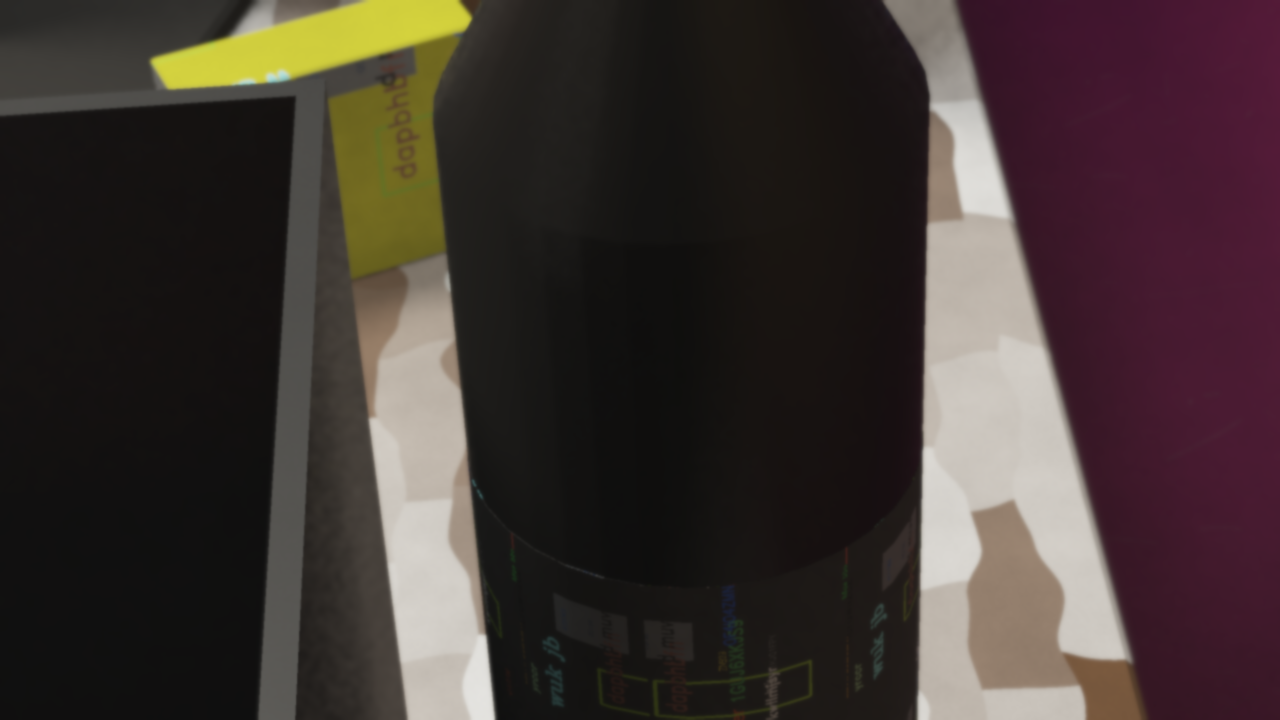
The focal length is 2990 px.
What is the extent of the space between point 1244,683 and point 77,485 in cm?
113.8

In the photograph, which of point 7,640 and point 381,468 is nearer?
point 7,640

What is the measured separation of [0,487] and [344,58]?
256 millimetres

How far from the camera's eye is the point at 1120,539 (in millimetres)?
1742

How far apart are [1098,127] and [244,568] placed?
1.514 meters

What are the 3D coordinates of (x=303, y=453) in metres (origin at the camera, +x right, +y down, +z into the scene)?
(-0.053, 0.015, 0.474)

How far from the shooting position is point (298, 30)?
0.849 m

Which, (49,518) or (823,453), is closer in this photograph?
(823,453)

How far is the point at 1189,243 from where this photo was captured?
196.4 cm

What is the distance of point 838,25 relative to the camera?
19.73 inches

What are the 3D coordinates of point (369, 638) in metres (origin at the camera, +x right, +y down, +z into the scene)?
(-0.052, 0.053, 0.572)

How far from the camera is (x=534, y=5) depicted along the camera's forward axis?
0.499 metres

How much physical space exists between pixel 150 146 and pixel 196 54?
28.6cm

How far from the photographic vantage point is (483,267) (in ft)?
1.704

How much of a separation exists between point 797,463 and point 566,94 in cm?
8.2

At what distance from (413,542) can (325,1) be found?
27.7cm

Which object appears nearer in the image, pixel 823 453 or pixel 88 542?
pixel 823 453

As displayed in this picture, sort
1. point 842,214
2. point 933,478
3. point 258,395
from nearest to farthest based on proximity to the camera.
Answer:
point 842,214, point 258,395, point 933,478

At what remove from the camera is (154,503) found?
24.20 inches

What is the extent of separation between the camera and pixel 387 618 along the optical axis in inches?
24.51

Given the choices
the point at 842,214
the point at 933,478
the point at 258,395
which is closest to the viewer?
the point at 842,214

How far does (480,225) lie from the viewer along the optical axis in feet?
1.685

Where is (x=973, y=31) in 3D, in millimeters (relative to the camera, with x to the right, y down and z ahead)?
(243, -239, 2176)
